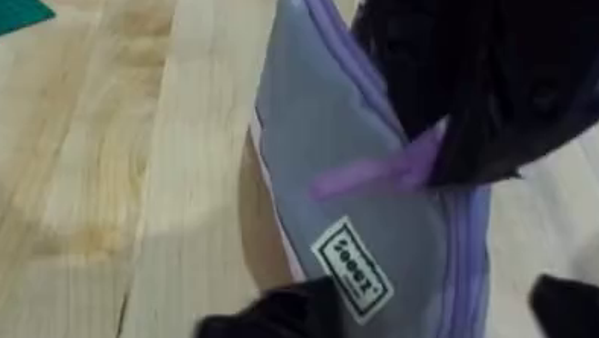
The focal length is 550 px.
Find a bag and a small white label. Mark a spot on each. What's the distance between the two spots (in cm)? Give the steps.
Bag: at (377, 232), depth ≈ 21.5 cm
Small white label: at (339, 248), depth ≈ 22.5 cm
Gap in the image plane ≈ 1.6 cm
Depth gap = 22.5 − 21.5 = 1.0 cm
Distance = √(gap in the image plane² + depth gap²) = √(1.6² + 1.0²) = 1.9 cm
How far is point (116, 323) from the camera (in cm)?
24.9
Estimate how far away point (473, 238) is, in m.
0.179
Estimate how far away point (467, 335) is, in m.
0.199
